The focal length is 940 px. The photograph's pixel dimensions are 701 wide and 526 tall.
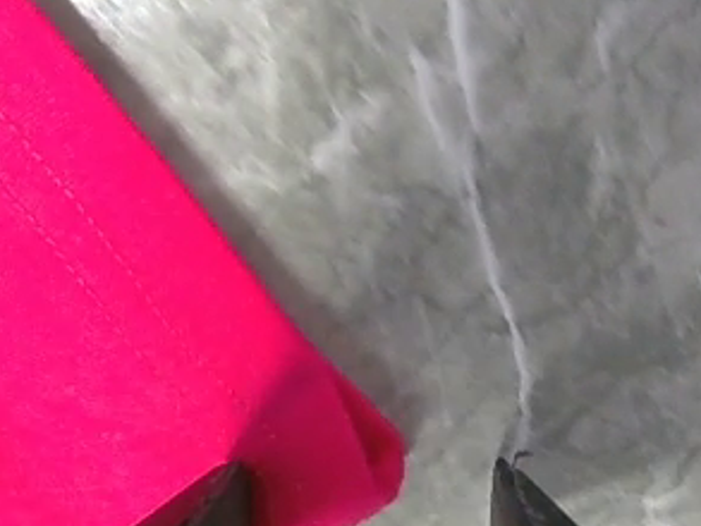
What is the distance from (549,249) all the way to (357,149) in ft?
0.10

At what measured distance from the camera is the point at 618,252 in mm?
126

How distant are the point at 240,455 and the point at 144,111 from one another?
5.3 cm

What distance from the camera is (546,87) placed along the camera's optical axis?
4.62 inches

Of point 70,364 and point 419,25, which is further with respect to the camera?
point 70,364

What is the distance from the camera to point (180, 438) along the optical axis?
14.4 cm

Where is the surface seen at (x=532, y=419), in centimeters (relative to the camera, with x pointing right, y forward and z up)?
(2.8, 14.0, -2.4)

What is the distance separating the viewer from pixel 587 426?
13.9 cm

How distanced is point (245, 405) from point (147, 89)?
47mm

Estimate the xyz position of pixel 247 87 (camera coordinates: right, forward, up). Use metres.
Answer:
(-0.013, 0.123, 0.022)

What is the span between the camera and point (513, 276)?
0.424ft

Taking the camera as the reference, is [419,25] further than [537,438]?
No

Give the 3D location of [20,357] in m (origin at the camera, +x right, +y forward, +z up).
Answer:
(-0.049, 0.140, -0.014)

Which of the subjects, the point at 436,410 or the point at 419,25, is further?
the point at 436,410

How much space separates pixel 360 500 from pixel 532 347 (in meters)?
0.04

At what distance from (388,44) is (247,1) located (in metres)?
0.02

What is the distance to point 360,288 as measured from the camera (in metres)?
0.13

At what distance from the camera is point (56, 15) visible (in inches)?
4.80

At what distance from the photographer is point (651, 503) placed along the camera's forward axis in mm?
144

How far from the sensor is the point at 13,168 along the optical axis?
12.8cm
